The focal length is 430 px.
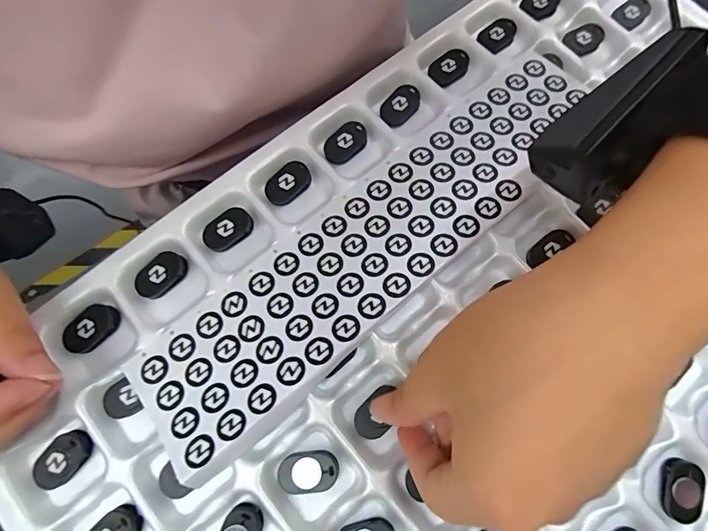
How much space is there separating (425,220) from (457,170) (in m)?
0.038

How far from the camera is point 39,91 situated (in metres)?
0.223

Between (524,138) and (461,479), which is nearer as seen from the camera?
(461,479)

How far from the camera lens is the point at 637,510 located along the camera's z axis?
0.671 ft

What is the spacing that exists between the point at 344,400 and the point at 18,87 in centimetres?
23.4

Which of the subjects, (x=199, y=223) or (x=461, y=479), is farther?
(x=199, y=223)

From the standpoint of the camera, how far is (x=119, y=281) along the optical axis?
226mm

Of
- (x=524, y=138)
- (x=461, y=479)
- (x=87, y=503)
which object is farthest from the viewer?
(x=524, y=138)

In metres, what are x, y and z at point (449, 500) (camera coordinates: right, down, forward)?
(0.034, 0.083, 0.150)

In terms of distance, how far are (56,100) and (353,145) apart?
6.41 inches

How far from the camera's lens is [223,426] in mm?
188

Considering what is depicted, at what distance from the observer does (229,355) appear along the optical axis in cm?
20.8

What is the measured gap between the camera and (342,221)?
233 millimetres

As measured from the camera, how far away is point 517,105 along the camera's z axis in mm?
258

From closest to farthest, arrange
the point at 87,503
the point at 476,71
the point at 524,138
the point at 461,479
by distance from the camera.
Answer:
1. the point at 461,479
2. the point at 87,503
3. the point at 524,138
4. the point at 476,71

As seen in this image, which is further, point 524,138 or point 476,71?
point 476,71

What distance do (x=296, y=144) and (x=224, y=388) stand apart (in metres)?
0.141

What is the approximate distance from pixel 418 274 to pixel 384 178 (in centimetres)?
6.3

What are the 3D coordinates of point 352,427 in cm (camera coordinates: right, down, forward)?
(-0.1, 8.3, 21.7)

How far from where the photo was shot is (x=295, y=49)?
0.225 metres

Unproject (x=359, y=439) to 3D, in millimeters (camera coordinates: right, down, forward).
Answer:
(3, 88, 214)

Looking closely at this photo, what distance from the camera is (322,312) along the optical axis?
211mm

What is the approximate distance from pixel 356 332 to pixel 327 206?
0.249ft
